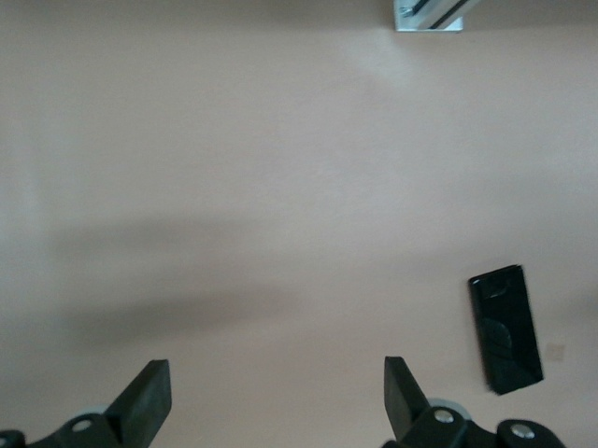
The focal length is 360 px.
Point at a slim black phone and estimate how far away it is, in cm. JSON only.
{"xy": [499, 291], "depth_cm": 44.9}
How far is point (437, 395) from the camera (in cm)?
45.3
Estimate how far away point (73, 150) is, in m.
0.359
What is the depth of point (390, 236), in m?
0.426
